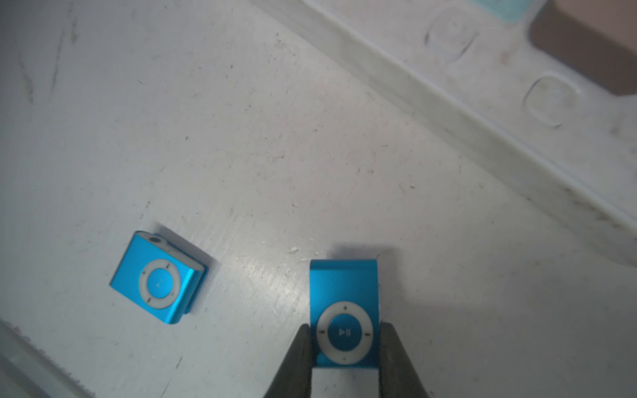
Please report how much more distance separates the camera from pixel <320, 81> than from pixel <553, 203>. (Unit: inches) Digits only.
1.1
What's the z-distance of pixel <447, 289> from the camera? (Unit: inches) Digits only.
4.1
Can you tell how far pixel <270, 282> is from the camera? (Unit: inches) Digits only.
4.5
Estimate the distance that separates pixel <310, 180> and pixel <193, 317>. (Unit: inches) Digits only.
3.6
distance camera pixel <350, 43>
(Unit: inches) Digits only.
3.8
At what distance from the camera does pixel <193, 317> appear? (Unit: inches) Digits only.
4.6
